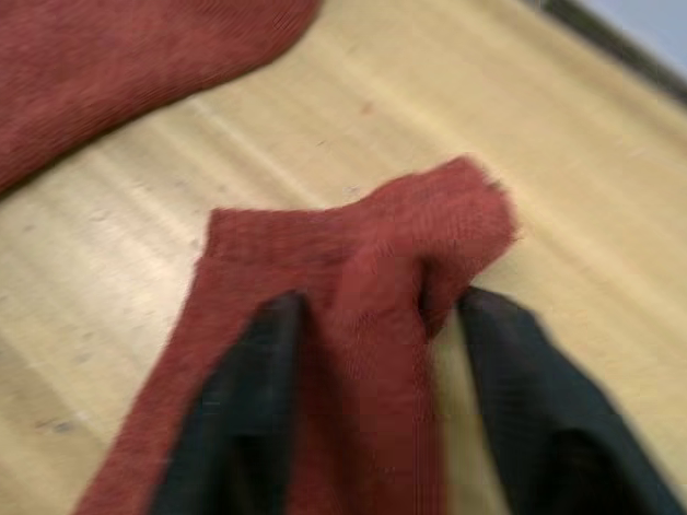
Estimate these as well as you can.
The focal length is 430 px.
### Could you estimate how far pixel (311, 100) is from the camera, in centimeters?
~14.2 cm

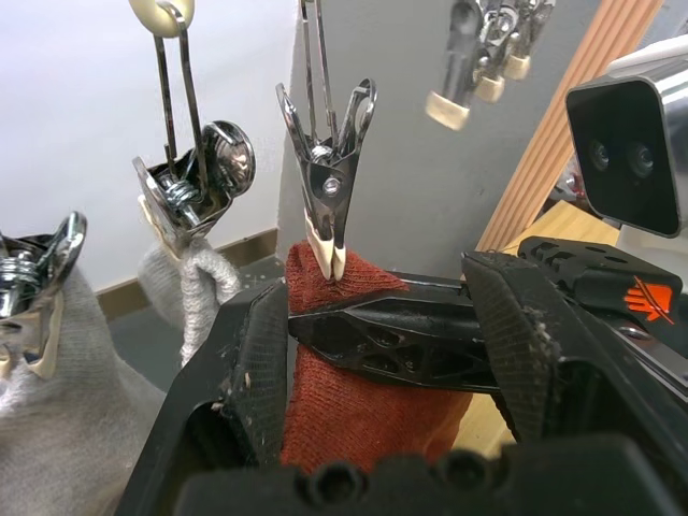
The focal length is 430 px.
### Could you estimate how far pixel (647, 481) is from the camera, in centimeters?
~5.0 cm

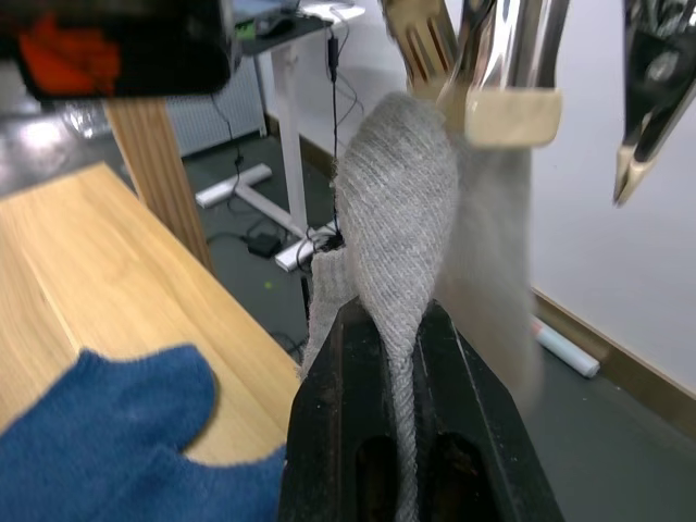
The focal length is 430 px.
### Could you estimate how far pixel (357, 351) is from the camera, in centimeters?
~6.7 cm

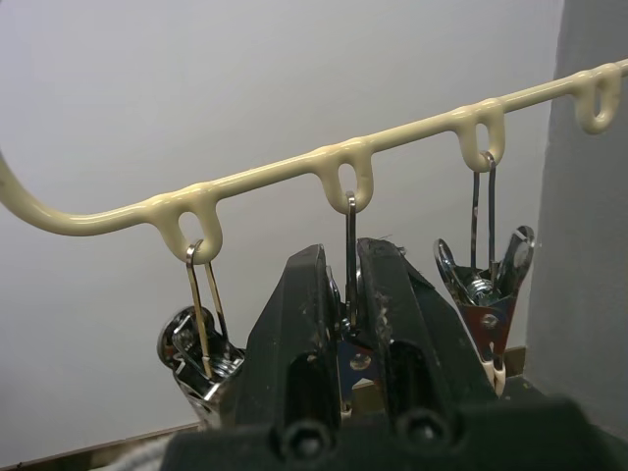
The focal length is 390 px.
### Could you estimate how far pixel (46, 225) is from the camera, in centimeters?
~12.2 cm

